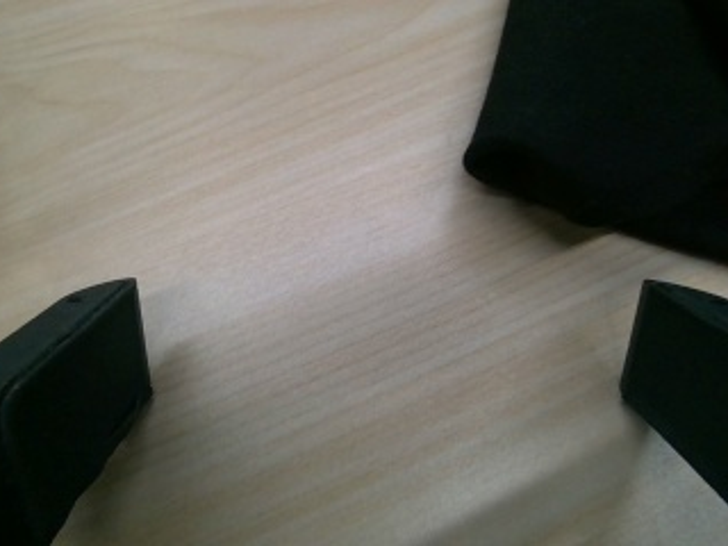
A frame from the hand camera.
Q1. Can you measure the point at (654, 292) to the point at (419, 178) in centimetres? Format: JSON
A1. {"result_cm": 5.8}

Q2. Can you measure the point at (683, 196) to the point at (278, 219) in centimetres? Format: JSON
A2. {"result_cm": 9.5}

Q3. Can you measure the point at (310, 467) to the point at (260, 48) in centimetres? Format: JSON
A3. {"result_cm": 11.1}

Q4. Depth check: is the point at (654, 292) in front of the point at (278, 219) from the camera's point of view? Format: JSON
A4. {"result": true}

Q5. Compute the depth of the point at (123, 76) in camera coordinates. Measure in centimetres. Format: JSON
A5. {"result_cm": 13.0}

Q6. distance from camera to the point at (310, 467) in centimetres? Format: JSON
A6. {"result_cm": 9.2}

Q7. For this image, is the point at (683, 196) less than 30 cm away from the camera? Format: JSON
A7. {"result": true}

Q8. Estimate the distance from the camera to the point at (419, 178). Measure in centimetres. Format: JSON
A8. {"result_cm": 12.1}

